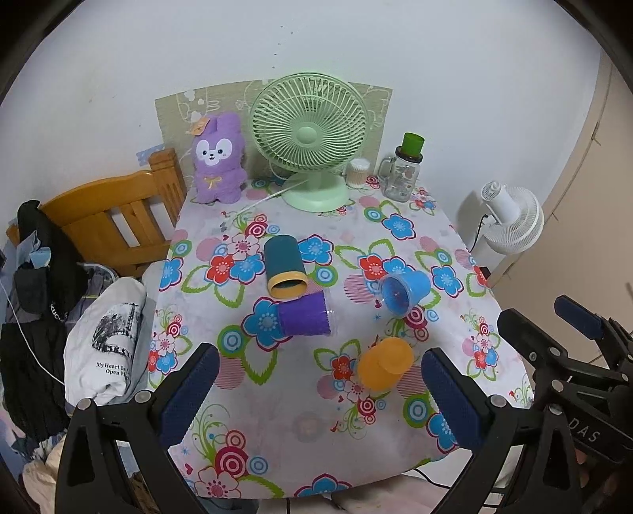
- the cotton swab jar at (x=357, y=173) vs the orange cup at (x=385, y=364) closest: The orange cup
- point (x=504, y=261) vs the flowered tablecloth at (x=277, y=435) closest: The flowered tablecloth at (x=277, y=435)
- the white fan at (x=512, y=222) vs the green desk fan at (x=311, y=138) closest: The green desk fan
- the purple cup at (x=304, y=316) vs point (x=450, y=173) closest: The purple cup at (x=304, y=316)
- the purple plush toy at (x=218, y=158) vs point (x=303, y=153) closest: Point (x=303, y=153)
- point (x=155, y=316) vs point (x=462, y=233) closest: Point (x=155, y=316)
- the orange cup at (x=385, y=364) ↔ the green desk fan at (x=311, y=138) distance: 0.371 m
